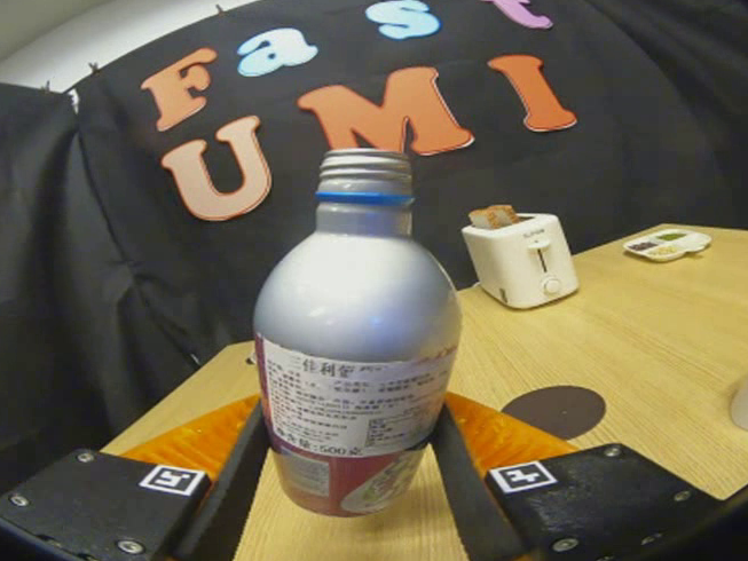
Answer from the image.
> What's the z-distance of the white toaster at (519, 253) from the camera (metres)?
The camera is 0.519 metres from the white toaster at (519, 253).
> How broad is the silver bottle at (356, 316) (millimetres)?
The silver bottle at (356, 316): about 59 millimetres.
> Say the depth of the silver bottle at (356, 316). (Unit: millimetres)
The silver bottle at (356, 316) sits about 93 millimetres away.
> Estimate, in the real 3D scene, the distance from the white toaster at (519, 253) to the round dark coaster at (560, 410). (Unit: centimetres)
Approximately 29.4 centimetres.
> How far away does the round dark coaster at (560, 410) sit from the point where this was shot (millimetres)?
I'd say 298 millimetres.
